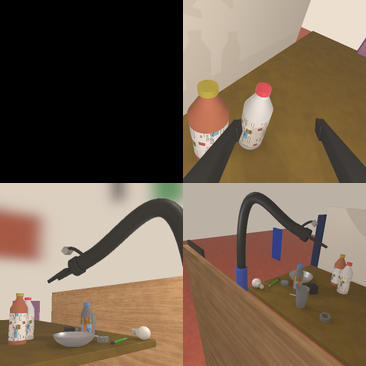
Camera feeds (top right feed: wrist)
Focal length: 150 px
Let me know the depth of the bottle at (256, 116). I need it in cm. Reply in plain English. Looking through the camera, the bottle at (256, 116) is about 29.2 centimeters away.
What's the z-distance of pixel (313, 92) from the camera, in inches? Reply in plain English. The z-distance from the camera to pixel (313, 92) is 24.8 inches.
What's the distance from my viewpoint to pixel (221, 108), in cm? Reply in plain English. Relative to the camera, pixel (221, 108) sits at a depth of 25.4 centimeters.
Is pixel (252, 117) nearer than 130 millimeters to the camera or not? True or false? false
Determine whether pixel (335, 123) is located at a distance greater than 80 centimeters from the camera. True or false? false
